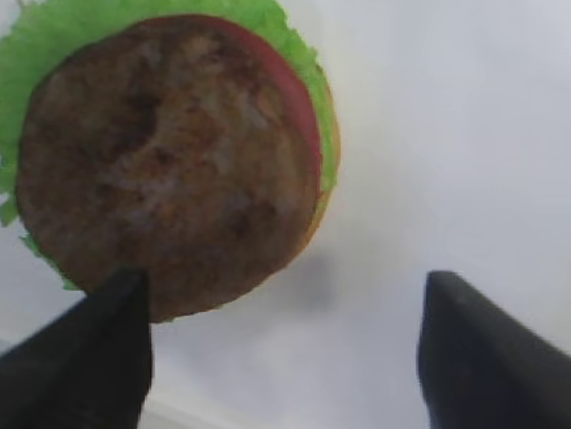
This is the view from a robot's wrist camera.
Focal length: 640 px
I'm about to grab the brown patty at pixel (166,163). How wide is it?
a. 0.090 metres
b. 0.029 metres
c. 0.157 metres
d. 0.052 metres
a. 0.090 metres
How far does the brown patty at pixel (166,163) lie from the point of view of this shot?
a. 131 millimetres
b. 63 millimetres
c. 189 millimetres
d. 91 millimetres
c. 189 millimetres
